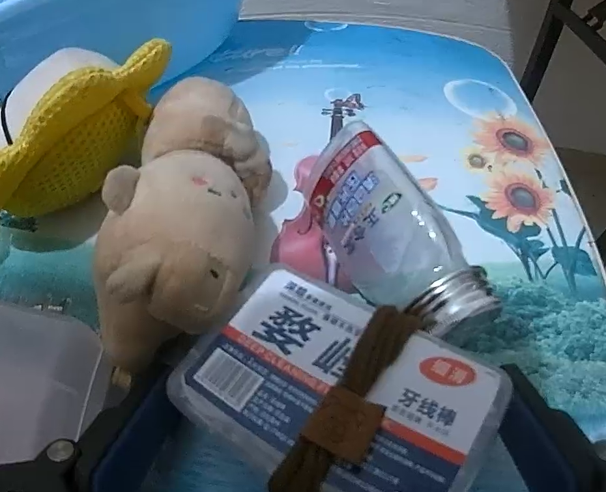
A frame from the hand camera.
the spot at pixel (131, 72) camera distance (centimeters) ... 13
closer to viewer the spot at pixel (272, 101) vs the spot at pixel (449, 423) ... spot at pixel (449, 423)
closer to camera (the spot at pixel (224, 423) vs the spot at pixel (552, 399)) ... spot at pixel (224, 423)
est. distance the spot at pixel (272, 101) to the spot at pixel (411, 129) (centimeters) ... 8
sensor-to-spot at pixel (411, 129) distance (centimeters) ... 20
the spot at pixel (256, 405) distance from viewpoint (centimeters) ... 9
dist the spot at pixel (449, 423) to the spot at pixel (256, 405) (centimeters) ... 5
Euclidean distance the spot at pixel (224, 423) to the spot at pixel (552, 399) (centimeters) ... 11
